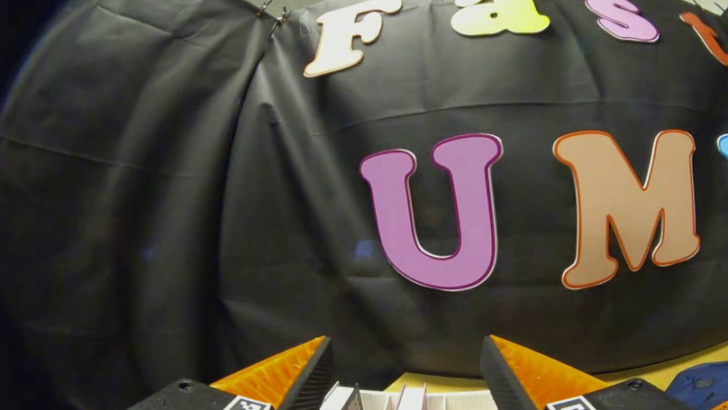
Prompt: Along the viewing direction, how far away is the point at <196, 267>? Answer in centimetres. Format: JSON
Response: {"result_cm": 53.4}

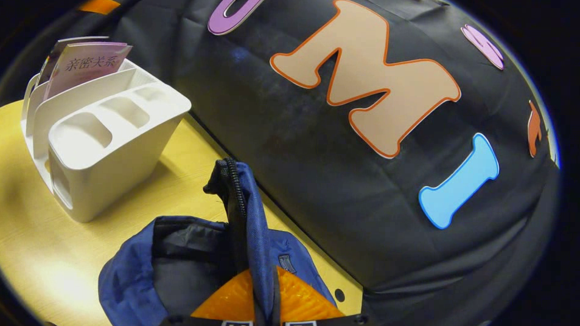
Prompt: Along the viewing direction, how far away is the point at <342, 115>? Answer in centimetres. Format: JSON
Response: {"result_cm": 38.6}

